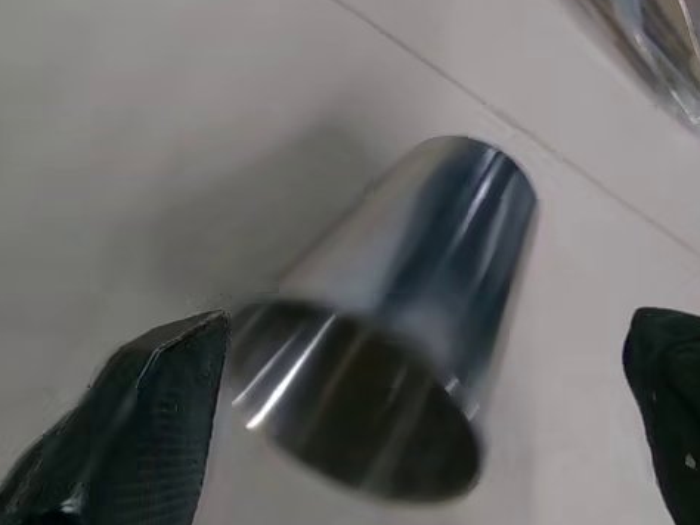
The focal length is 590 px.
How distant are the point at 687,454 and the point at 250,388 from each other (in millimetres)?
83

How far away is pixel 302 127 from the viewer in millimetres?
197

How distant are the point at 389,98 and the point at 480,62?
0.262ft

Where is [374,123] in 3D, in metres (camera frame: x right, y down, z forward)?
(0.009, -0.053, 0.220)

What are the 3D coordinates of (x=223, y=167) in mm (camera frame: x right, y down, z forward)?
(-37, -28, 171)

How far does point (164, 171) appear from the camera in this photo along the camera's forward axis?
16.0cm

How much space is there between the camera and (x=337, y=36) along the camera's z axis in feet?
0.763

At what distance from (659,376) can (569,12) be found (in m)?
0.339

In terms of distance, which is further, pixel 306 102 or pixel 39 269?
pixel 306 102

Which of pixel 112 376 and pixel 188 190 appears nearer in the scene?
pixel 112 376

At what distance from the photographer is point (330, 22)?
0.233 meters

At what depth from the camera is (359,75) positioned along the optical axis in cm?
22.9

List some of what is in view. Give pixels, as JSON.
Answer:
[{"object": "metal cup", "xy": [397, 338]}]

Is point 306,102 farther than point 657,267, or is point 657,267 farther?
point 657,267

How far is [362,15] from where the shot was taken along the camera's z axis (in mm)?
250

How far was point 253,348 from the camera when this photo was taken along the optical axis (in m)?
0.128

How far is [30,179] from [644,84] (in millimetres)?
377

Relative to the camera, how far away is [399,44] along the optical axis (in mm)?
254
